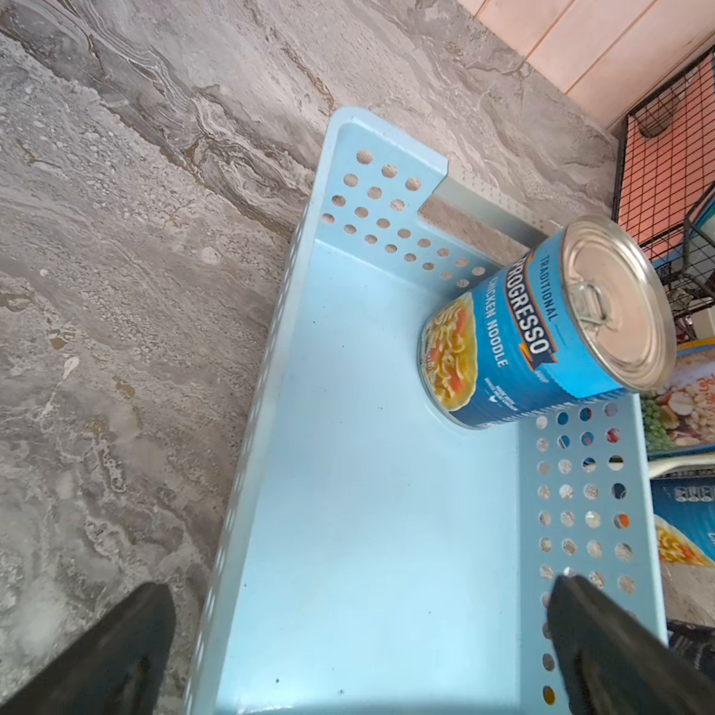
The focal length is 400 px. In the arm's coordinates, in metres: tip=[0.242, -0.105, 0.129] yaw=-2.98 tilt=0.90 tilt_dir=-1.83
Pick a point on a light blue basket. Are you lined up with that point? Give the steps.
Light blue basket: at (385, 567)
Going straight down, the gripper lands at: (256, 549)
Gap right in the image ≈ 0.071 m
Gap up in the image ≈ -0.012 m
Image right, in the arm's axes = (cos(yaw), sin(yaw)) = (cos(-2.98), sin(-2.98)) = (-0.987, -0.161)
Image up, in the arm's axes = (-sin(yaw), cos(yaw)) = (0.161, -0.987)
Move = gap right * image right + gap up * image up = 0.071 * (-0.987, -0.161) + (-0.012) * (0.161, -0.987) = (-0.072, 0.000) m
New position = tip + move = (0.242, -0.105) + (-0.072, 0.000) = (0.170, -0.105) m
Length of the move = sqrt((-0.072)^2 + 0.000^2) = 0.072 m
Lined up (within 0.02 m)? 0.072 >= 0.02, so no
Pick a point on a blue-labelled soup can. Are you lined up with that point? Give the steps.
Blue-labelled soup can: at (560, 333)
Going straight down, the gripper lands at: (256, 549)
Gap right in the image ≈ 0.104 m
Gap up in the image ≈ 0.085 m
Image right, in the arm's axes = (cos(yaw), sin(yaw)) = (cos(-2.98), sin(-2.98)) = (-0.987, -0.161)
Image up, in the arm's axes = (-sin(yaw), cos(yaw)) = (0.161, -0.987)
Move = gap right * image right + gap up * image up = 0.104 * (-0.987, -0.161) + 0.085 * (0.161, -0.987) = (-0.089, -0.101) m
New position = tip + move = (0.242, -0.105) + (-0.089, -0.101) = (0.153, -0.206) m
Length of the move = sqrt((-0.089)^2 + (-0.101)^2) = 0.135 m
Lined up (within 0.02 m)? 0.135 >= 0.02, so no
